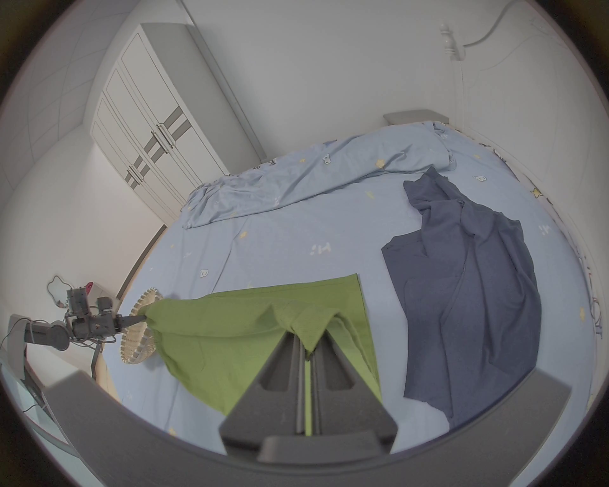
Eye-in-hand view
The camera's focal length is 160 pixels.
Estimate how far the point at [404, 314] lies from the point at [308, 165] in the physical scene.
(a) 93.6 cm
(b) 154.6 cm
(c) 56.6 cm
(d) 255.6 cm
(c) 56.6 cm

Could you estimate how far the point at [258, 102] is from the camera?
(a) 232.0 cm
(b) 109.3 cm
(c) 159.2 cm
(b) 109.3 cm

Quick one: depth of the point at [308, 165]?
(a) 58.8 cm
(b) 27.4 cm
(a) 58.8 cm

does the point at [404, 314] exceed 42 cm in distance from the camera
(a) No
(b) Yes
(a) No

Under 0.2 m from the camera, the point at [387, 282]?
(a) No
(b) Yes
(a) No

